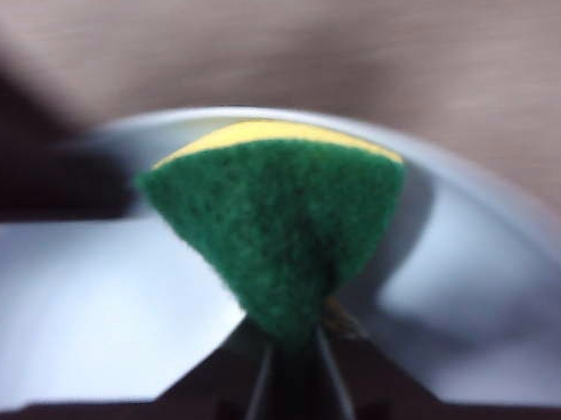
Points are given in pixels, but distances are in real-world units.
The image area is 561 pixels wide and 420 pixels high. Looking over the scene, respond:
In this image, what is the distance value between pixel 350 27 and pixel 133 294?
20.3 centimetres

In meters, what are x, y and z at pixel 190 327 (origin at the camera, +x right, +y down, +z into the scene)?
(-0.042, 0.055, 0.244)

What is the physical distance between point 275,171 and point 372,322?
156 mm

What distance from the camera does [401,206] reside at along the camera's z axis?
0.238 metres

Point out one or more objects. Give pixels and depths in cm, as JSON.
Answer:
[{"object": "plate", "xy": [70, 330], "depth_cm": 23.5}, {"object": "cloth", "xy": [279, 228], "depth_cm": 9.8}]

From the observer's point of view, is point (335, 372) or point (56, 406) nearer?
point (56, 406)

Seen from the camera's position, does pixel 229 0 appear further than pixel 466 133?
Yes

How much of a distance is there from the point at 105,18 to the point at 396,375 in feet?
1.127

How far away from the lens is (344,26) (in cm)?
31.8

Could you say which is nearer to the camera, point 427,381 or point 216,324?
point 427,381

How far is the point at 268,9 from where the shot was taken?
1.095ft

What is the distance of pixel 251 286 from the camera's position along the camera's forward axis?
0.098m

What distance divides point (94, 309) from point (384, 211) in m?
0.174

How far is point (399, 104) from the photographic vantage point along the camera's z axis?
28.9 centimetres

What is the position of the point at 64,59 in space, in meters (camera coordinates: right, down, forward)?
(-0.145, -0.102, 0.351)

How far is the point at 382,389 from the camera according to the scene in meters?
0.084

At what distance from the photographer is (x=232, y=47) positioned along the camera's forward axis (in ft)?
1.072

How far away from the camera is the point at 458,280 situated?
0.736ft
